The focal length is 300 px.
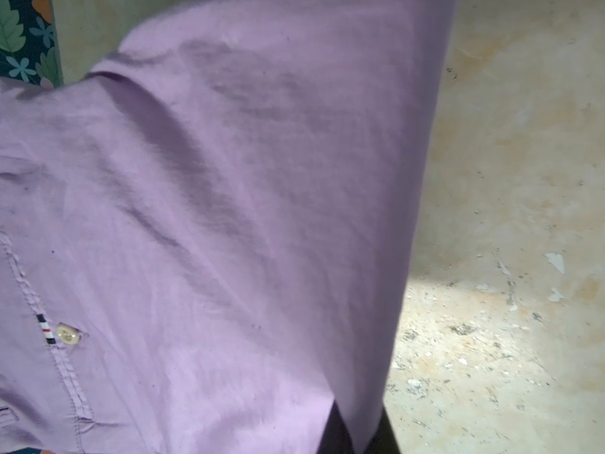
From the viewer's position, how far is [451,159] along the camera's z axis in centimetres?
26.0

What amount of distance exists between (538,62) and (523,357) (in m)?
0.238

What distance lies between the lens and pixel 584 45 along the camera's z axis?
0.205 metres

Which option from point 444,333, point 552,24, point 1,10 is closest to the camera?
point 552,24

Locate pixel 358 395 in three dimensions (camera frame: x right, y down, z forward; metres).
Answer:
(0.017, 0.048, 0.089)

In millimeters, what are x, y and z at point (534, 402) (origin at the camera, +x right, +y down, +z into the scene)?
(217, 153, 250)

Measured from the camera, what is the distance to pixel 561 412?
240mm

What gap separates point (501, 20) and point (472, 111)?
6.6 centimetres

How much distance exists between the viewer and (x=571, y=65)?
0.210 metres

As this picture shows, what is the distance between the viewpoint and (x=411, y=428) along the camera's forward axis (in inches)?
12.35

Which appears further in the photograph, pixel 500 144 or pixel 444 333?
pixel 444 333

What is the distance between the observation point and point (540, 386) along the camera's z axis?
0.807ft

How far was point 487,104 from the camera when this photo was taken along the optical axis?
241 mm

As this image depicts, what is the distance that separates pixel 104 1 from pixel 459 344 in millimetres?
567

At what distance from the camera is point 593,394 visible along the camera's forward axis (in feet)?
0.745

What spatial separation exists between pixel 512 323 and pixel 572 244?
0.082m

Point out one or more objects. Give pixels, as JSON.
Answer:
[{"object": "lilac cloth", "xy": [185, 231]}]

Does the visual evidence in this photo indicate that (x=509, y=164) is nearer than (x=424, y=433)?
Yes
